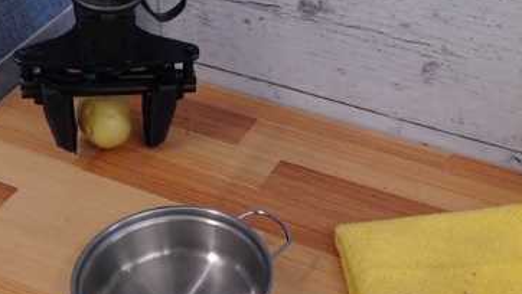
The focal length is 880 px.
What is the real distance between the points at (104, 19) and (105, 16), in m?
0.01
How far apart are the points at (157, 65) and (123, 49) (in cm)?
3.2
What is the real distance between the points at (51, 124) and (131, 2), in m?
0.10
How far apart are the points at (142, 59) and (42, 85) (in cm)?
5.8
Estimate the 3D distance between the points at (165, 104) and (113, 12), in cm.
7.8
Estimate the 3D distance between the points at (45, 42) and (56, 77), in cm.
2.0
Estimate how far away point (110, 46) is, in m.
0.48
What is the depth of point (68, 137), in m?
0.52
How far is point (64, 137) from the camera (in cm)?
52.3
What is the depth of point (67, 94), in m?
0.50
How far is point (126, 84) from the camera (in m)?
0.51
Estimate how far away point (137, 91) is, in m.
0.52
